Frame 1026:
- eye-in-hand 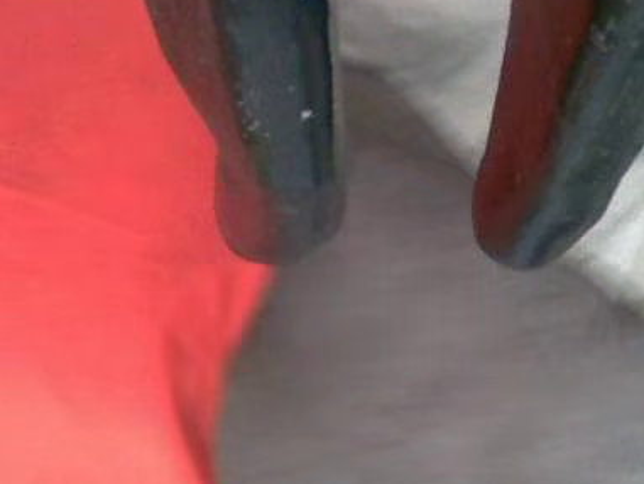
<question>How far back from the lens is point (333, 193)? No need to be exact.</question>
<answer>8 centimetres.</answer>
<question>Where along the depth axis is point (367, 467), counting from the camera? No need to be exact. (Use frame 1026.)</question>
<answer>30 centimetres.</answer>
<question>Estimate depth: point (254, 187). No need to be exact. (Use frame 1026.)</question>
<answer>7 centimetres.</answer>
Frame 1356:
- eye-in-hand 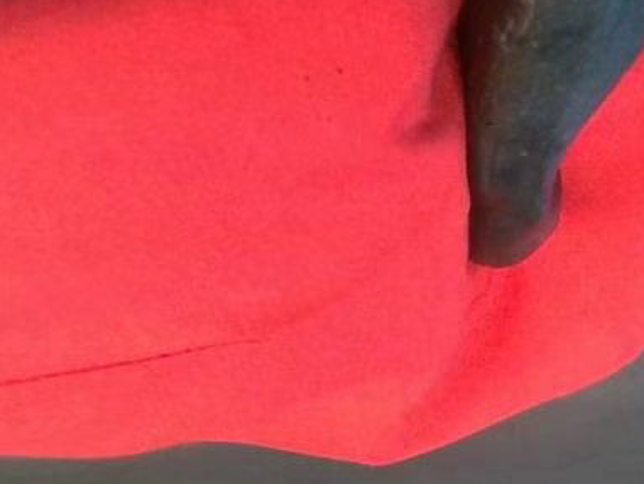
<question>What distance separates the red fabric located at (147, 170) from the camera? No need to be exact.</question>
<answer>6 centimetres.</answer>
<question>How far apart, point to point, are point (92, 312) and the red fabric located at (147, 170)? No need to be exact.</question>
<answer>2 centimetres.</answer>
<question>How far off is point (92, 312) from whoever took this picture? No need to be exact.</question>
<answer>7 centimetres.</answer>
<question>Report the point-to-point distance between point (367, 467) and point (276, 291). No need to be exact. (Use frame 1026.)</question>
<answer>9 centimetres.</answer>
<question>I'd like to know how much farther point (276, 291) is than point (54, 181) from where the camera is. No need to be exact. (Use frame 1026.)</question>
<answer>10 centimetres.</answer>
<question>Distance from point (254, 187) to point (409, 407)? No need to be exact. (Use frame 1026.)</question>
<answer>23 centimetres.</answer>
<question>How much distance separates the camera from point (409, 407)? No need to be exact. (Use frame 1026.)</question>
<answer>29 centimetres.</answer>
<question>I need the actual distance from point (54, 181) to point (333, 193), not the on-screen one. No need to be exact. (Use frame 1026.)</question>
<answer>13 centimetres.</answer>
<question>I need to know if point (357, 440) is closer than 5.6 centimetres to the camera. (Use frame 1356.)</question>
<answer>No.</answer>
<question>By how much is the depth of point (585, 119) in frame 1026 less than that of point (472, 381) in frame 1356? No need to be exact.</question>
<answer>5 centimetres.</answer>
